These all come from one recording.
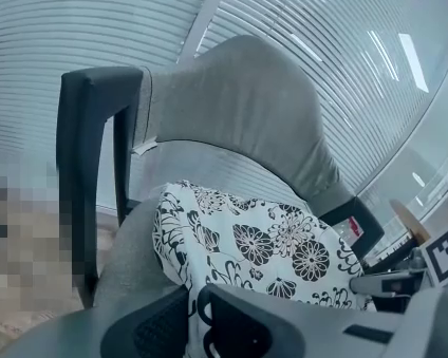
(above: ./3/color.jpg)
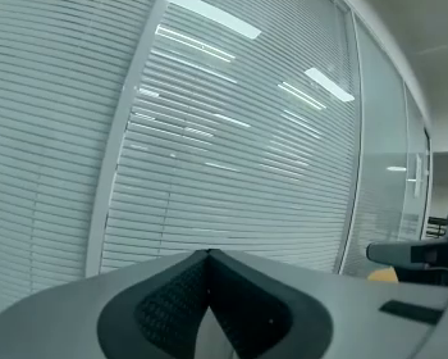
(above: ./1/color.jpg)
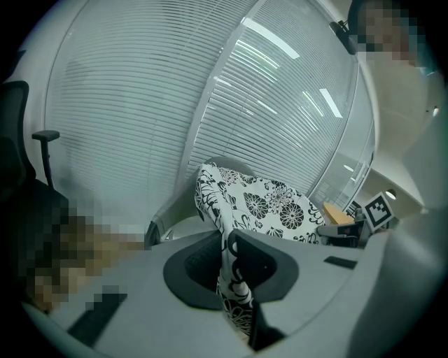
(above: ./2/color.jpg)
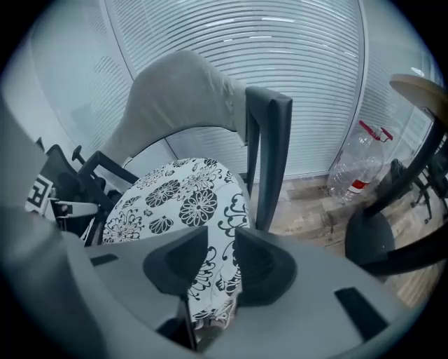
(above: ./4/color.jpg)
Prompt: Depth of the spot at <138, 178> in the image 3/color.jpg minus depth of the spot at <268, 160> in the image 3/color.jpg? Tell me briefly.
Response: Close to 11.9 cm.

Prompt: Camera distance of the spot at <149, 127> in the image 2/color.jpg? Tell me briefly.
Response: Estimated at 39.8 cm.

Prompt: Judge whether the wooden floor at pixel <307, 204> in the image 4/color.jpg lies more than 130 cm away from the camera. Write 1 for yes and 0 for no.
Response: 0

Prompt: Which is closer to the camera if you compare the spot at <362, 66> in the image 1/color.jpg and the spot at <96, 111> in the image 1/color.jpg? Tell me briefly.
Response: The spot at <96, 111> in the image 1/color.jpg is in front.

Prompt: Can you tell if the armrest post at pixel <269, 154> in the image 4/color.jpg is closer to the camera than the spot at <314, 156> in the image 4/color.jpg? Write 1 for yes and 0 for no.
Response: 1

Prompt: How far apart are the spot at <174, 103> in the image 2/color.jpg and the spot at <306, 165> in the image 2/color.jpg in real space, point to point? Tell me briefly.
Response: It comes to 98.8 cm.

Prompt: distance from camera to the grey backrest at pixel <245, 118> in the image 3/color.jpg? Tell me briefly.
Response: It's 37.9 cm away.

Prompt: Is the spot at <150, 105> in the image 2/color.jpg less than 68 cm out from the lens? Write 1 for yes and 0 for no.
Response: 1

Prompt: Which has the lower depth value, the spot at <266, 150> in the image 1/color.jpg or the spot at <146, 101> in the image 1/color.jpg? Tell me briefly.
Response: That would be the spot at <146, 101> in the image 1/color.jpg.

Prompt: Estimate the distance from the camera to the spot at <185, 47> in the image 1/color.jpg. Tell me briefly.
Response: Roughly 52.0 cm.

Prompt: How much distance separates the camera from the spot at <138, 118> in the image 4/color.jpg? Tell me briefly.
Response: Depth: 29.1 cm.

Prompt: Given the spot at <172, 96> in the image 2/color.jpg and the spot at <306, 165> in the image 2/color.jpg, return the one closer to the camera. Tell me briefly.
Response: Going with the spot at <172, 96> in the image 2/color.jpg.

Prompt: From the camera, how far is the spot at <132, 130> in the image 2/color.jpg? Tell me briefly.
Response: Close to 37.7 cm.

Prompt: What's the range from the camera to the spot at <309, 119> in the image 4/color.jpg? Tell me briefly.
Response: Close to 40.5 cm.

